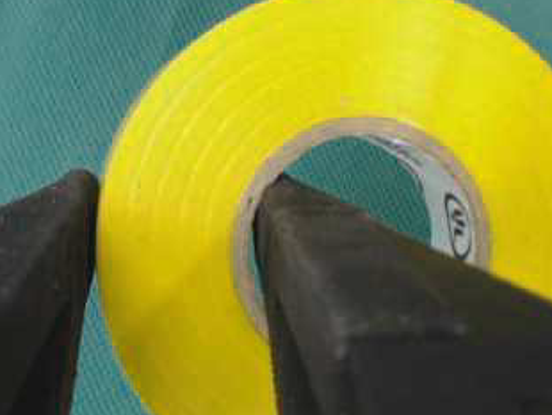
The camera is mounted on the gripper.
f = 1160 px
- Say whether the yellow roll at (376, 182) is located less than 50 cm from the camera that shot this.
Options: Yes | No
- Yes
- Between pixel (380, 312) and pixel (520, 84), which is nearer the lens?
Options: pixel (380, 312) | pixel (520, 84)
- pixel (380, 312)
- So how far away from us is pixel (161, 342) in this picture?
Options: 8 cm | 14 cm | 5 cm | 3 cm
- 14 cm
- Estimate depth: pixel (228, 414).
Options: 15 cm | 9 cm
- 15 cm
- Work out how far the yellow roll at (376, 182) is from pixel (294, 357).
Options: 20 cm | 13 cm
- 13 cm
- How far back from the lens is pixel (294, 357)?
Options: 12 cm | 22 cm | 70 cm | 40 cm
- 12 cm
